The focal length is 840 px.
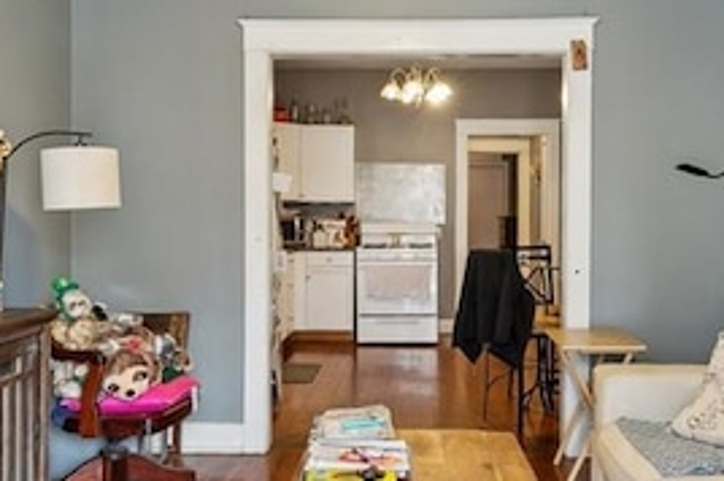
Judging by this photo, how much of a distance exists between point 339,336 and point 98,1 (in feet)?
14.7

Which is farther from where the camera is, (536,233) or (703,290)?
(536,233)

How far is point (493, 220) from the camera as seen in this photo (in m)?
11.3

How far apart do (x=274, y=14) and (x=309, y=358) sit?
366cm

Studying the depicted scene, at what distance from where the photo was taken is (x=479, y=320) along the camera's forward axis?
490cm

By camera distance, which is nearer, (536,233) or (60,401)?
(60,401)

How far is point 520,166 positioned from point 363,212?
254 centimetres

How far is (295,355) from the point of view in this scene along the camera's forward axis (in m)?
7.40

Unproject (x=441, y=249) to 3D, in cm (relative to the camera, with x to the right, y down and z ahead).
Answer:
(81, 10, 844)

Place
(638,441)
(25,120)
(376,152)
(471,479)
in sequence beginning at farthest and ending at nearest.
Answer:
(376,152)
(25,120)
(638,441)
(471,479)

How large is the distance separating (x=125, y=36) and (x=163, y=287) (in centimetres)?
129

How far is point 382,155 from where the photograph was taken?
27.2ft

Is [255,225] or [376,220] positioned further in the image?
[376,220]

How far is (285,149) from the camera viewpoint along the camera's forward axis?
7.68 meters

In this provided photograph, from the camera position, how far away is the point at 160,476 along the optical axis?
350 centimetres

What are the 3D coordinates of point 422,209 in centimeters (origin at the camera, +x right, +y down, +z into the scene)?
(61, -30, 833)

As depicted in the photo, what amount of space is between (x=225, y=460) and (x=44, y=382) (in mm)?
1503

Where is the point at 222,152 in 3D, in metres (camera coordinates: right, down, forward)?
(-0.70, -0.44, 4.30)

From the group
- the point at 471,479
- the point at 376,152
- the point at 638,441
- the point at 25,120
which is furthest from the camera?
the point at 376,152

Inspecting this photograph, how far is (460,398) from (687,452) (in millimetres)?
2999

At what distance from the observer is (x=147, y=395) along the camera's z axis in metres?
3.45

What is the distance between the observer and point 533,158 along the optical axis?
9184 mm

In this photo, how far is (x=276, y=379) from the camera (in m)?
5.40
